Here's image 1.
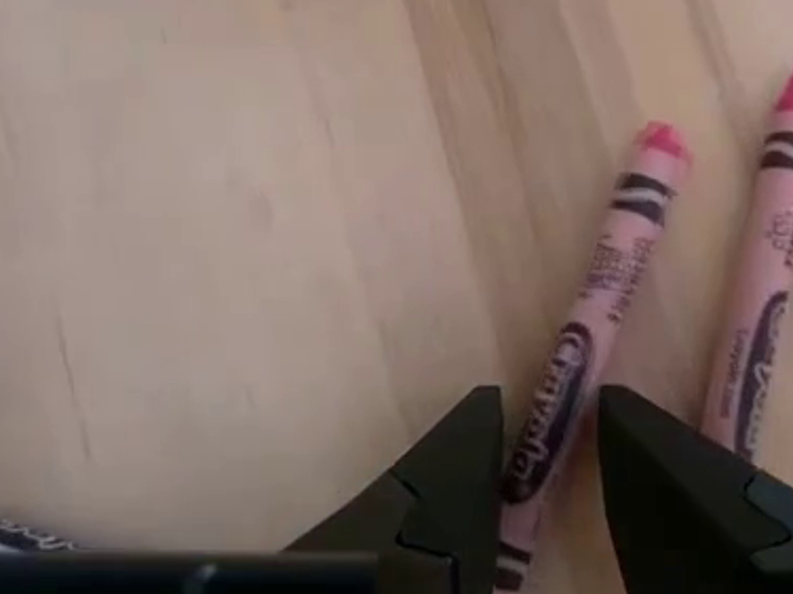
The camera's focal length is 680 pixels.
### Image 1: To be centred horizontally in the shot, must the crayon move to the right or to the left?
left

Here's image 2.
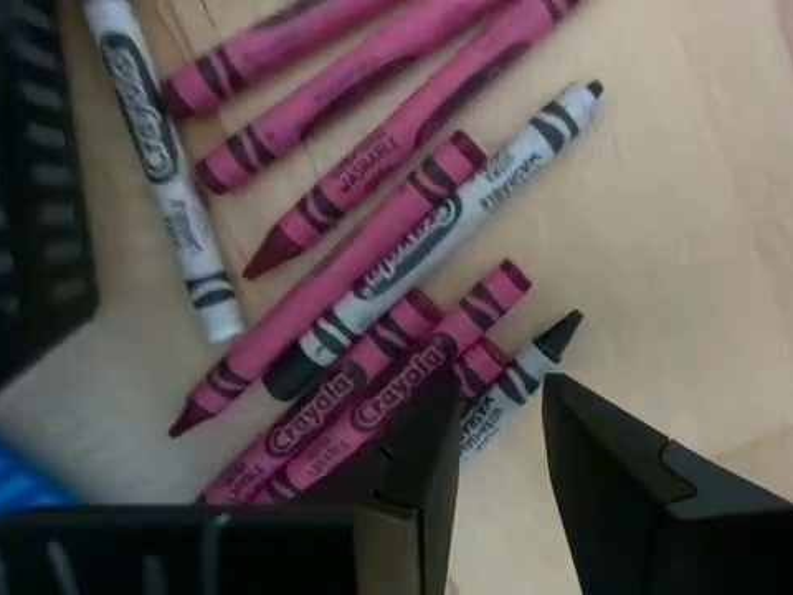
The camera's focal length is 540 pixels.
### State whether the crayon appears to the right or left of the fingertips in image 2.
left

